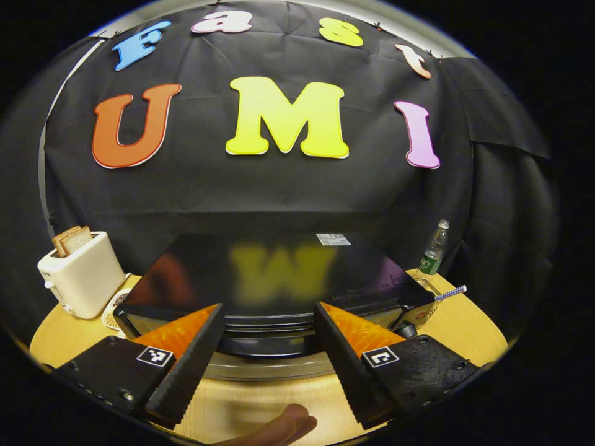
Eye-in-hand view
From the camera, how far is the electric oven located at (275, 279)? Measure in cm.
18.8 cm
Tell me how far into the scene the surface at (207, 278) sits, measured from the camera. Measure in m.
0.175 m
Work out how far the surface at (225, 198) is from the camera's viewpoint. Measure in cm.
47.0 cm
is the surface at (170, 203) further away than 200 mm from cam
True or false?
true
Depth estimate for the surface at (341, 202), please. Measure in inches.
21.3 in
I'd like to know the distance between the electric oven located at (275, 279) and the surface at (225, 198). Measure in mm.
350 mm
